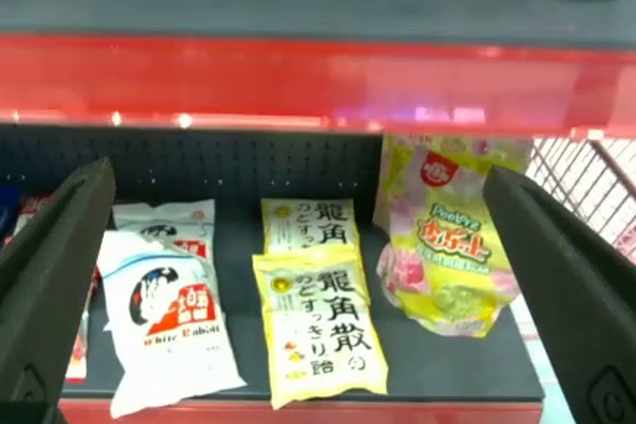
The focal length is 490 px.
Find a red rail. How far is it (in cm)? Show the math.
Position in the image: (268, 82)
Edge pixels: (266, 129), (268, 40)
Apparent size = sqrt((268 - 266)^2 + (129 - 40)^2) = 89 px
Physical size ≈ 3.8 cm
Distance from the camera = focal length * physical size / apparent size = 490 * 3.8 / 89 = 20.9 cm
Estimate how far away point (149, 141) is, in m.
0.616
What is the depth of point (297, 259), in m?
0.590
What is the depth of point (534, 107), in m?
0.210
